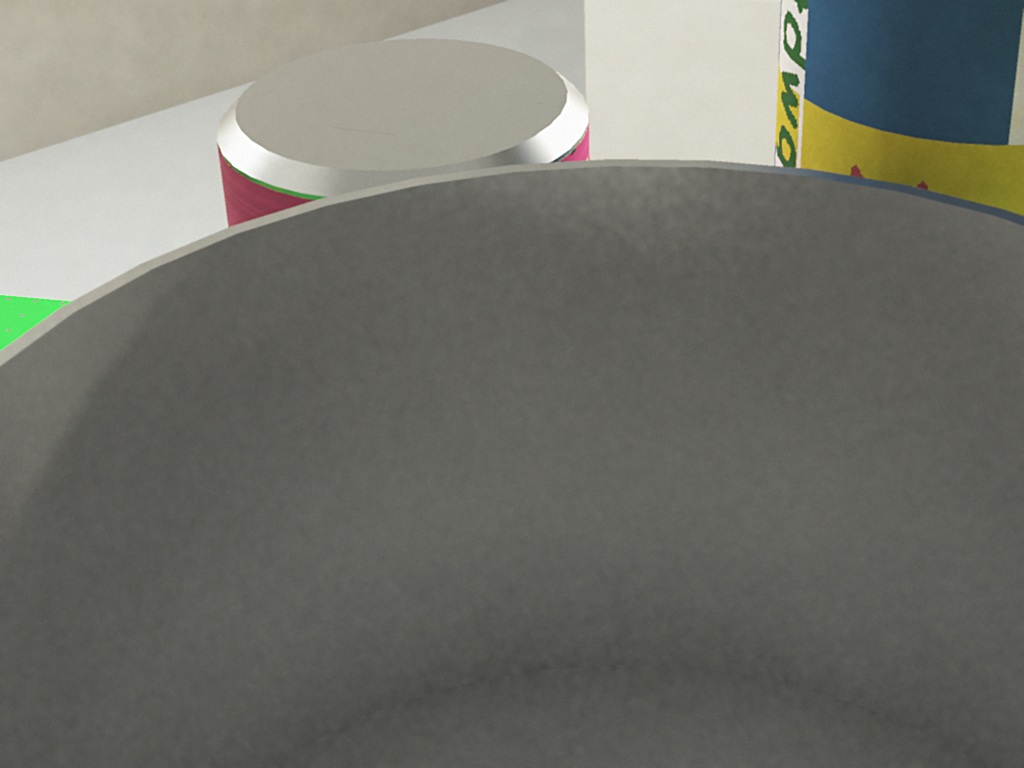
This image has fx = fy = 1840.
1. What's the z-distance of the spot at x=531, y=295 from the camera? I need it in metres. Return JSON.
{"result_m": 0.335}
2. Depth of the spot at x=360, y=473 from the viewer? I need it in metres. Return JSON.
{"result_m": 0.342}
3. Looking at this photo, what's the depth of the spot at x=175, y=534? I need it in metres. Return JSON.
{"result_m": 0.318}
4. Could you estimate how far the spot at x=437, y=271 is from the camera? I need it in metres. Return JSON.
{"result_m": 0.329}
